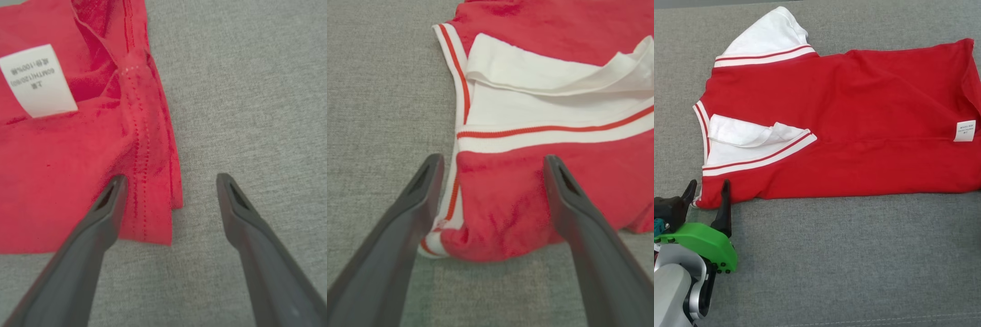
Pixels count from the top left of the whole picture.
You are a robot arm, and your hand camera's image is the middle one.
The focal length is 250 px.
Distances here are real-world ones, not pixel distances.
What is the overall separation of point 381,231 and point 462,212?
40 mm

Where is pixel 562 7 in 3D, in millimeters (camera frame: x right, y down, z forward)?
(62, -134, 206)

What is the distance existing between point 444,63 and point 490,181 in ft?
0.329

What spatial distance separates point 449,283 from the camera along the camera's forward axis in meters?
0.102

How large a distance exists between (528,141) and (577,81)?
0.166 ft

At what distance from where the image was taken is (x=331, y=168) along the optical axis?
0.393ft

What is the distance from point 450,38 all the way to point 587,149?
0.120 meters

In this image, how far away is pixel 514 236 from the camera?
0.342 feet

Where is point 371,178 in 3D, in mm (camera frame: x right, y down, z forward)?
(-57, 7, 119)

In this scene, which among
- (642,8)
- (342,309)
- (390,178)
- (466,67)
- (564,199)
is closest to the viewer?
(342,309)

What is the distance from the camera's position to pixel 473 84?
15.1cm

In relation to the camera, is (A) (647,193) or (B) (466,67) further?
(B) (466,67)

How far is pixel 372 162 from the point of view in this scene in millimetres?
124

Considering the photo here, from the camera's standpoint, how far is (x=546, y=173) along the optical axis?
101 millimetres

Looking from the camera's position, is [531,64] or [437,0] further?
[437,0]

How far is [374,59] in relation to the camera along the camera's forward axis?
0.538ft

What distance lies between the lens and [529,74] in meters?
0.153
